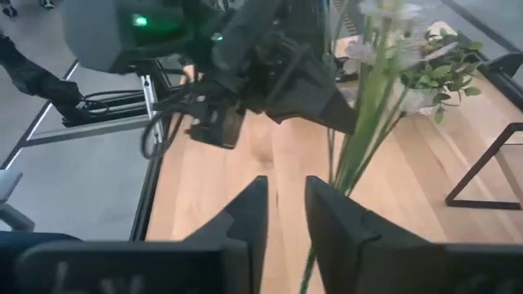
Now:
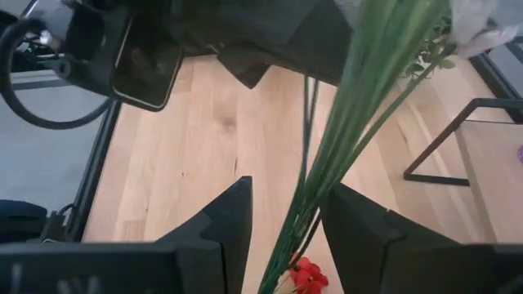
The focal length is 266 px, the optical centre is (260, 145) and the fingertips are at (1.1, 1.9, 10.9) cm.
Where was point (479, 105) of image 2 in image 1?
[516, 130]
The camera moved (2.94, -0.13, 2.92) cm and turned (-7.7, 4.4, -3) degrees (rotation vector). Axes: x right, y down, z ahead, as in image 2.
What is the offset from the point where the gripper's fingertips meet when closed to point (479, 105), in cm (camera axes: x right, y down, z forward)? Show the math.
Match in image 1: (516, 130)
Lens distortion: small
Without the rotation = (516, 130) rotated by (7.7, -4.4, 3) degrees = (483, 108)
Parallax in x = 483 - 479 = 4 px, too small to triangulate
Depth ≈ 25.8 cm
Right of the camera ≈ 21.5 cm
Down from the camera ≈ -3.9 cm
From the fingertips = (right, down, depth) - fingertips = (21.5, -3.9, 25.8) - (1.1, 1.9, 10.9) = (20.4, -5.8, 14.9) cm
Would the fingertips close on that exact spot? no
